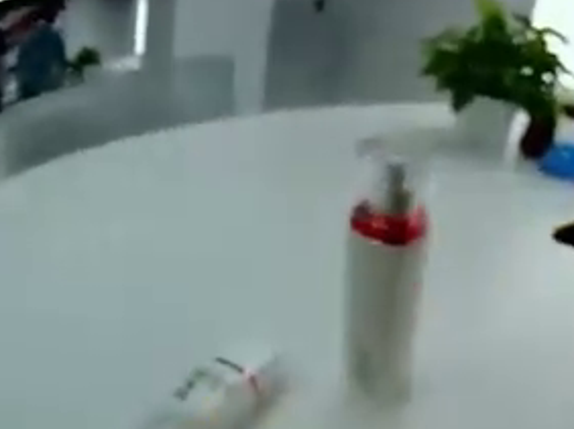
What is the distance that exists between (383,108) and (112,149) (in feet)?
2.74

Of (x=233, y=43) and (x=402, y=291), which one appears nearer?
(x=402, y=291)

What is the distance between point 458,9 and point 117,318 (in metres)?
2.51

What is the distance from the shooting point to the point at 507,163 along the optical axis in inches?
32.77

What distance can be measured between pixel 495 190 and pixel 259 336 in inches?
20.30

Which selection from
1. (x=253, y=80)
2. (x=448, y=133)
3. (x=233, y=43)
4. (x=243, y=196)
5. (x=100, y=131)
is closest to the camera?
(x=243, y=196)

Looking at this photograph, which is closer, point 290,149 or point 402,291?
point 402,291

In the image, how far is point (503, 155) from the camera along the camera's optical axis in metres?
0.90

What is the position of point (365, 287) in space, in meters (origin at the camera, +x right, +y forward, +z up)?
(0.043, 0.235, -0.041)

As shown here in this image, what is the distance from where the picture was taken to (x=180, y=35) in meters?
2.44

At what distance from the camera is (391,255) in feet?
0.72

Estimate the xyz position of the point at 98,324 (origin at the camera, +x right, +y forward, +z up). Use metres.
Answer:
(-0.178, 0.363, -0.086)

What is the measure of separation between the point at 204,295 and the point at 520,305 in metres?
0.30

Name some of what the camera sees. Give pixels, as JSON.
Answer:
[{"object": "white table", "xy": [47, 279]}]

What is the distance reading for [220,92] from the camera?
1.96 m

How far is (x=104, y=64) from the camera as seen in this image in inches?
174.15

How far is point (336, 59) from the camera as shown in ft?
9.86

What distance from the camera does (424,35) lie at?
8.020ft
